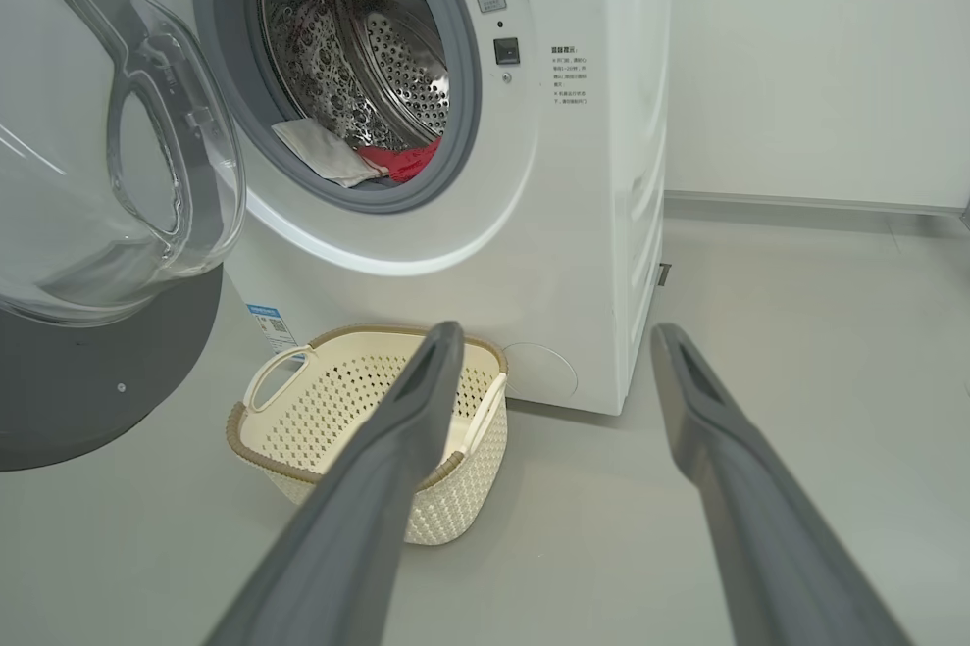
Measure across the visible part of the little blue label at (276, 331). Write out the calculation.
Actual size ≈ 7.7 cm
Edge pixels: (260, 305), (286, 348)
Size in pixels = √((286 − 260)² + (348 − 305)²) = 50 px
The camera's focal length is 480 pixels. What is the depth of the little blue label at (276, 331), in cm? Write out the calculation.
Distance from the camera = focal length × actual size ÷ size in pixels = 480 × 7.7 ÷ 50 = 73.9 cm
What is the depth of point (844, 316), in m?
0.743
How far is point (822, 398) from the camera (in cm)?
61.0
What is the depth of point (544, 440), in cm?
62.1
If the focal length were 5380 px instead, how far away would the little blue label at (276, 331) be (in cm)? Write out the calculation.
Distance from the camera = focal length × actual size ÷ size in pixels = 5380 × 7.7 ÷ 50 = 828.5 cm
